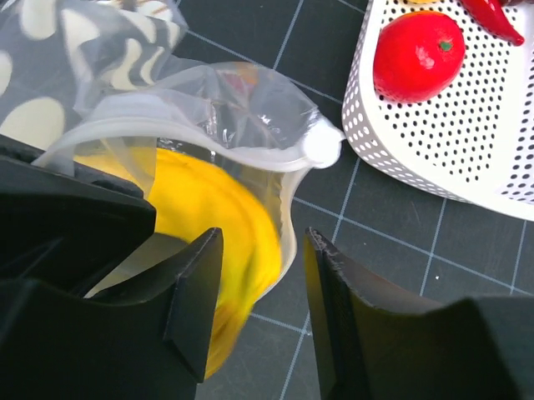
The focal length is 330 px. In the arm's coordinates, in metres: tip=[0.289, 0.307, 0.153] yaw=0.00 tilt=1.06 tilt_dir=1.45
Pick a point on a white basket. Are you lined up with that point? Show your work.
White basket: pixel (460, 146)
Going straight down, the gripper lands at: (233, 247)
Offset right in the image: about 0.237 m
Offset up in the image: about 0.108 m
Image right, in the arm's axes = (cos(yaw), sin(yaw)) = (cos(0.00), sin(0.00)) = (1.000, 0.000)
Image up, in the arm's axes = (-sin(yaw), cos(yaw)) = (0.000, 1.000)
Move = offset right * image right + offset up * image up = 0.237 * (1.000, 0.000) + 0.108 * (0.000, 1.000) = (0.237, 0.108) m
New position = tip + move = (0.289, 0.307) + (0.237, 0.108) = (0.526, 0.415) m
Length of the move = sqrt(0.237^2 + 0.108^2) = 0.260 m
Lined up (within 0.02 m)? 0.260 >= 0.02, so no
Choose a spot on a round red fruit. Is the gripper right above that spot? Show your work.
Round red fruit: pixel (420, 54)
Going straight down, the gripper lands at: (233, 247)
Offset right in the image: about 0.143 m
Offset up in the image: about 0.156 m
Image right, in the arm's axes = (cos(yaw), sin(yaw)) = (cos(0.00), sin(0.00)) = (1.000, 0.000)
Image up, in the arm's axes = (-sin(yaw), cos(yaw)) = (0.000, 1.000)
Move = offset right * image right + offset up * image up = 0.143 * (1.000, 0.000) + 0.156 * (0.000, 1.000) = (0.143, 0.156) m
New position = tip + move = (0.289, 0.307) + (0.143, 0.156) = (0.432, 0.463) m
Length of the move = sqrt(0.143^2 + 0.156^2) = 0.212 m
Lined up (within 0.02 m)? 0.212 >= 0.02, so no
